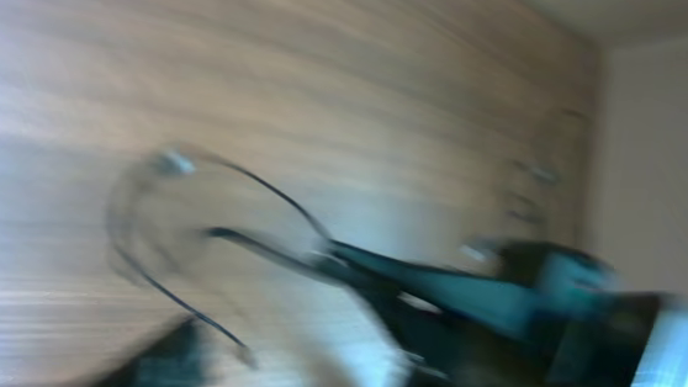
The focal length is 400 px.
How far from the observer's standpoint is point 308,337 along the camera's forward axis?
1.703ft

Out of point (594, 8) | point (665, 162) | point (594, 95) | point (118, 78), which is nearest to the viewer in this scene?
point (118, 78)

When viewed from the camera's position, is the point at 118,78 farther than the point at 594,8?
No

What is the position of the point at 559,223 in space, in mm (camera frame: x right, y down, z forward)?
(442, 62, 824)

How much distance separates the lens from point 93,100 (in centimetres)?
38.0

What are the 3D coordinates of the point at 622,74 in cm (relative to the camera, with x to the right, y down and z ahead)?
(61.2, -26.2, 88.1)

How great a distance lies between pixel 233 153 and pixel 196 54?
0.113 m

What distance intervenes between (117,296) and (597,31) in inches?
37.77

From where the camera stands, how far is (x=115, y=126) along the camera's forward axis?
39.1 centimetres

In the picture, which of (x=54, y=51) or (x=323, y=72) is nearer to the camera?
(x=54, y=51)

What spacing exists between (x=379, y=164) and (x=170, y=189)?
0.279 metres

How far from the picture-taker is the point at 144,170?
40.7 centimetres

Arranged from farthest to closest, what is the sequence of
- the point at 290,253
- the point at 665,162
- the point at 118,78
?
1. the point at 665,162
2. the point at 290,253
3. the point at 118,78

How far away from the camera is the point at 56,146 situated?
14.41 inches

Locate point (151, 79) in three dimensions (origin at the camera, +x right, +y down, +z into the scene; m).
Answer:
(-0.199, -0.117, 0.407)

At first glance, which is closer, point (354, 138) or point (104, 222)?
point (104, 222)

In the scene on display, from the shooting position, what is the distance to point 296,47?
1.619 feet

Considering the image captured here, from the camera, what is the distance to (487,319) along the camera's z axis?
0.148m

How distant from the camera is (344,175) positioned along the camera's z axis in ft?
1.769

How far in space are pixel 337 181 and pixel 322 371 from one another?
0.255 m

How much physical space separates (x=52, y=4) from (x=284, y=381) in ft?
1.562

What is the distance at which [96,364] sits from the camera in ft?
1.279

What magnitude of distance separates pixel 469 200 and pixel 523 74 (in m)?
0.269
